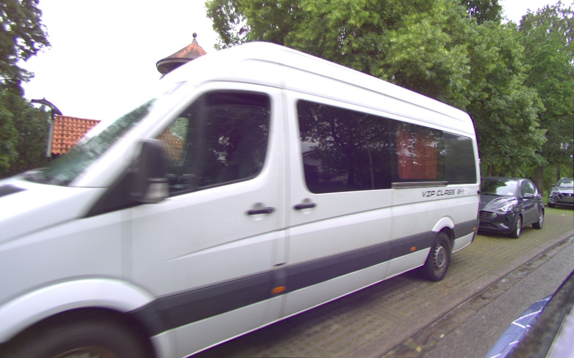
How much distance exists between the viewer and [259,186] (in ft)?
7.14

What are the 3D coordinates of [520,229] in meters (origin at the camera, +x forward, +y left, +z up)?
(7.33, -5.85, -1.29)

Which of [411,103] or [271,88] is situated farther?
[411,103]

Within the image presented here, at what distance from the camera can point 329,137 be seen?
284cm

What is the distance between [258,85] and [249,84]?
0.09m

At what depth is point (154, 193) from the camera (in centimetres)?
175

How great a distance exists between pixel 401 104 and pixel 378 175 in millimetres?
1024

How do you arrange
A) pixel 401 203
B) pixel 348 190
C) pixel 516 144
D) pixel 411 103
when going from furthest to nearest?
pixel 516 144 → pixel 411 103 → pixel 401 203 → pixel 348 190

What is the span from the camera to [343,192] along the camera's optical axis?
277 centimetres

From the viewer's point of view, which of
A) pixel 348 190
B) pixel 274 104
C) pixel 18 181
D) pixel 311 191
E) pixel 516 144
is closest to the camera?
pixel 18 181

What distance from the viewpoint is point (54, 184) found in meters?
1.58

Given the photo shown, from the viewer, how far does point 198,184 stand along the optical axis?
2.01 metres

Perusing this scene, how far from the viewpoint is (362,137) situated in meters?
3.04

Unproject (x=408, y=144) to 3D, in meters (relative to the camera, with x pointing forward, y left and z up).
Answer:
(3.80, -1.60, 0.38)

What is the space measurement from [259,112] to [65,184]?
130cm

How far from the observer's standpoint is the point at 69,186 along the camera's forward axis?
1536 millimetres

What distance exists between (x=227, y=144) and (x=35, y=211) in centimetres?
112

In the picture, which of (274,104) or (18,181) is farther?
(274,104)

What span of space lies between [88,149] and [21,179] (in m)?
1.34

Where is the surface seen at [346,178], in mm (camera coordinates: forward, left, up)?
(2657, -567, -25)

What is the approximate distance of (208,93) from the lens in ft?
6.74

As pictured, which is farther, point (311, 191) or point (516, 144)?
point (516, 144)

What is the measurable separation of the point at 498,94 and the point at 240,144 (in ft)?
42.3
